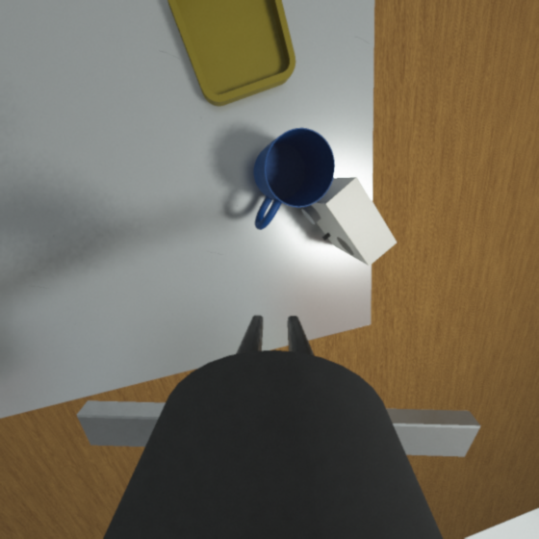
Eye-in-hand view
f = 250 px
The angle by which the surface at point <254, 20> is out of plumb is 90°.
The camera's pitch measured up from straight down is 23°.
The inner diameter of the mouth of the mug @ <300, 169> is 7 cm.
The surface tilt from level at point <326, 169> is 90°.
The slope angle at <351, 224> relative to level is 0°.
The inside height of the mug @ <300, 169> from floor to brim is 9 cm.
